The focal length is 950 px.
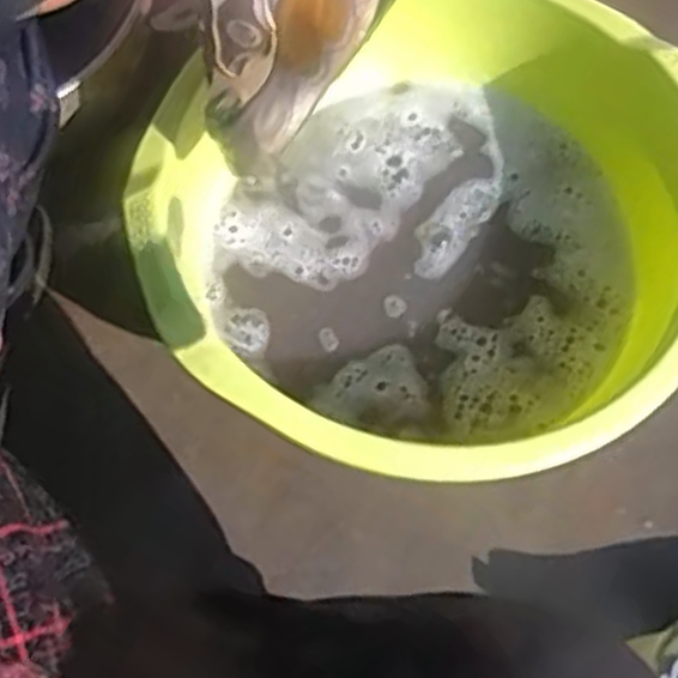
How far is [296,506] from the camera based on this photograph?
0.78 meters

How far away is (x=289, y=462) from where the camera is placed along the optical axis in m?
0.80

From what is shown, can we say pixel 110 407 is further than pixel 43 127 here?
Yes

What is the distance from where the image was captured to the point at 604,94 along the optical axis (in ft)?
2.50

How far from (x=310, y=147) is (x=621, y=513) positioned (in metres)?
0.39

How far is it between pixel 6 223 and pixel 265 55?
173mm

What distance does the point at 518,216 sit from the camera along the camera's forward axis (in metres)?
0.80

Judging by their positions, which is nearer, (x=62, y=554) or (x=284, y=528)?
(x=62, y=554)

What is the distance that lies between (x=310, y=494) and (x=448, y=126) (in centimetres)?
33.4

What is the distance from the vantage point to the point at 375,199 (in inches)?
31.50

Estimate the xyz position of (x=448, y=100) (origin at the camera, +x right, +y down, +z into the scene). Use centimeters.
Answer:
(9.5, -21.0, 83.0)

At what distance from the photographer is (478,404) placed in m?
0.72

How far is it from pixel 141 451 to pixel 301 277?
19.8cm

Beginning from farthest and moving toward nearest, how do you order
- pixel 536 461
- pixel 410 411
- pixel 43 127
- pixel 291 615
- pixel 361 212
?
1. pixel 361 212
2. pixel 410 411
3. pixel 536 461
4. pixel 43 127
5. pixel 291 615

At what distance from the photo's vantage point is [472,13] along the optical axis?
0.78 metres

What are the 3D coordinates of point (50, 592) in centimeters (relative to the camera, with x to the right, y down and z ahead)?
(-12.6, 10.9, 41.6)

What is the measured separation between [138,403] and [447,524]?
272mm

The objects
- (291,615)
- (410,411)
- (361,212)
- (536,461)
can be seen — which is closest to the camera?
(291,615)

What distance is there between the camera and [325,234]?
0.79 meters

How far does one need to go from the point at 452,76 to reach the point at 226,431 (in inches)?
14.34

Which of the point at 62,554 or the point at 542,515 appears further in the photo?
the point at 542,515

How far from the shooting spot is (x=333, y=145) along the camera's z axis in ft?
2.70

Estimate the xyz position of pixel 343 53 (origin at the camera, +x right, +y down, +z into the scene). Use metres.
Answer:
(0.002, -0.146, 0.478)
